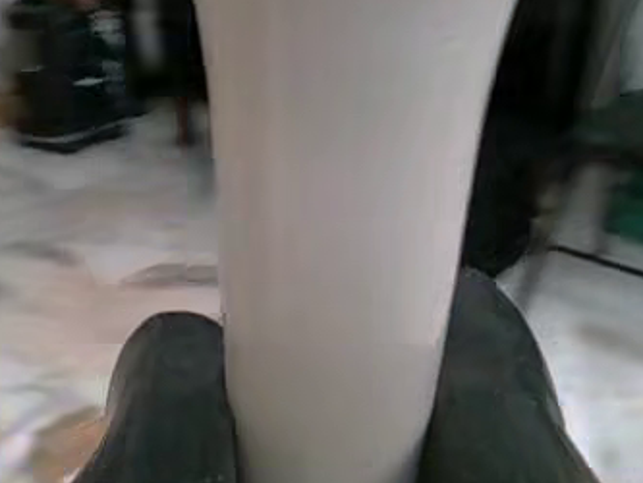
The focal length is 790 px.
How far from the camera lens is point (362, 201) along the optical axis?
0.06 meters

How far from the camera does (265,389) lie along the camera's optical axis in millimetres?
69

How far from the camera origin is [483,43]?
65mm

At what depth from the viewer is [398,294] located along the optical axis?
64 mm

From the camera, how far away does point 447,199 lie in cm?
6.4

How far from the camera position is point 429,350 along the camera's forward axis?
0.07m

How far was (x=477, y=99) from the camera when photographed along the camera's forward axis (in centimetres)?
6.4

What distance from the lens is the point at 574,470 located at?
0.07 metres

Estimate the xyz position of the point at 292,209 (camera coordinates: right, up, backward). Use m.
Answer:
(-0.002, 0.002, -0.062)

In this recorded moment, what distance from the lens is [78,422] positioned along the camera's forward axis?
1113 mm
